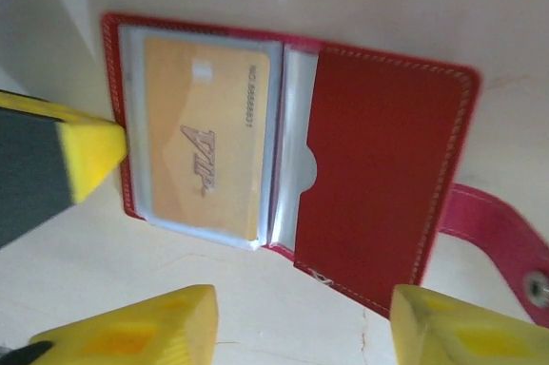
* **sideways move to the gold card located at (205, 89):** left by 1.6 inches
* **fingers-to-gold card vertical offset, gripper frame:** up by 1.3 inches
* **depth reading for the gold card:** 5.9 inches
